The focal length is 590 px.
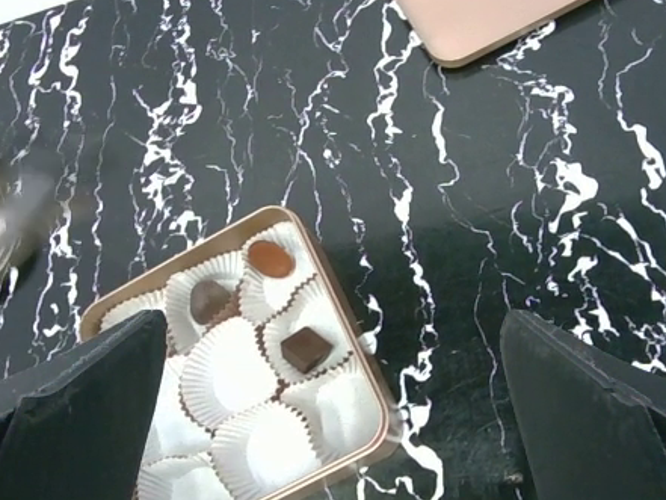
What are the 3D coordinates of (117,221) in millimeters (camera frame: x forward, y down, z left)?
(536, -26, 196)

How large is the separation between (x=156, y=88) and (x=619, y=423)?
1.880 ft

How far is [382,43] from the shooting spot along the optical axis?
52.1cm

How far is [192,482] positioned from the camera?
419mm

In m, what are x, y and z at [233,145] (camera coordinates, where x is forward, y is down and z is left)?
(0.528, -0.093, 0.089)

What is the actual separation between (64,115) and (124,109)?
0.07 meters

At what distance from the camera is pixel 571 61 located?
45.9 cm

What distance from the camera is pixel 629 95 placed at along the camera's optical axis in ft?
1.43

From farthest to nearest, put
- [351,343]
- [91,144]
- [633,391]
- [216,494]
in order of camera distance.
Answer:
[91,144], [216,494], [351,343], [633,391]

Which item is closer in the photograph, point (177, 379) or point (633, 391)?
point (633, 391)

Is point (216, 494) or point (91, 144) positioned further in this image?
point (91, 144)

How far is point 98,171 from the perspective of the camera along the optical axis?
56.5 cm

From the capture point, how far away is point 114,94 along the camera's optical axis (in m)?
0.60

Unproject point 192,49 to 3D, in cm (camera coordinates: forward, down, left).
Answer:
(58.8, -20.0, 14.0)

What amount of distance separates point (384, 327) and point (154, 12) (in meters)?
0.43

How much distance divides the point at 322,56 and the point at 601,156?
0.26 metres

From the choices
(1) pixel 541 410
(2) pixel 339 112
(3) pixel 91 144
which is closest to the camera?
(1) pixel 541 410

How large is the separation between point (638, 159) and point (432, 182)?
14.6cm

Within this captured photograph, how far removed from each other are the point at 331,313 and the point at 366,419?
77 millimetres

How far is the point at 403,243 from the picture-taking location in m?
0.45

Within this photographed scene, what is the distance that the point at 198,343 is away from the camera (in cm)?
43.0

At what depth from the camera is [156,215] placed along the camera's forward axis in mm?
525
